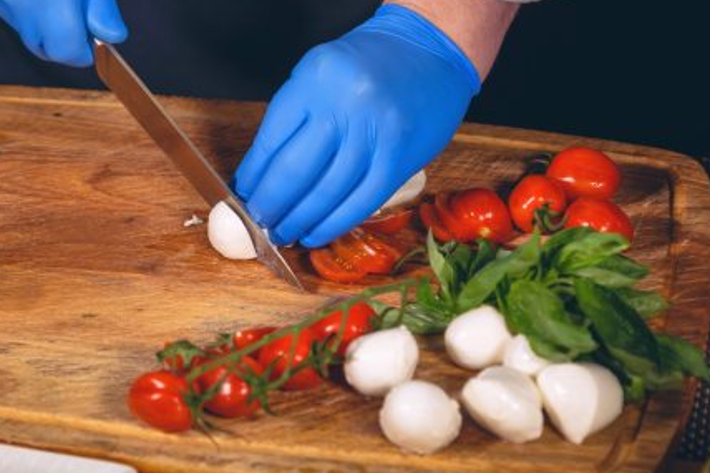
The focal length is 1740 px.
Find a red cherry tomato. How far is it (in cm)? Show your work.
Location: (475, 216)
Edge pixels: (437, 204), (511, 226)
Span in pixels = sqrt((511 - 437)**2 + (226 - 204)**2) = 77 px
Real span ~ 4.1 cm
Depth = focal length * real span / span in pixels = 1740 * 4.1 / 77 = 92.6 cm
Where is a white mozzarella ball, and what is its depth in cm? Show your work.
Location: (579, 399)
Edge pixels: (538, 380), (619, 415)
Span in pixels = sqrt((619 - 538)**2 + (415 - 380)**2) = 88 px
Real span ~ 4.0 cm
Depth = focal length * real span / span in pixels = 1740 * 4.0 / 88 = 79.1 cm
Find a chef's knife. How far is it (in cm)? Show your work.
Location: (181, 150)
Edge pixels: (95, 43), (299, 287)
Span in pixels = sqrt((299 - 95)**2 + (287 - 43)**2) = 318 px
Real span ~ 16.6 cm
Depth = focal length * real span / span in pixels = 1740 * 16.6 / 318 = 90.8 cm
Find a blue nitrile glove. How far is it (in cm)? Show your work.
Location: (354, 126)
Edge pixels: (259, 223), (445, 35)
Span in pixels = sqrt((445 - 259)**2 + (223 - 35)**2) = 264 px
Real span ~ 13.7 cm
Depth = focal length * real span / span in pixels = 1740 * 13.7 / 264 = 90.3 cm
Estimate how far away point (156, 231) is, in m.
0.937
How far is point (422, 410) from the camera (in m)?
0.771
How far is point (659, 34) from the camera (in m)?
1.200
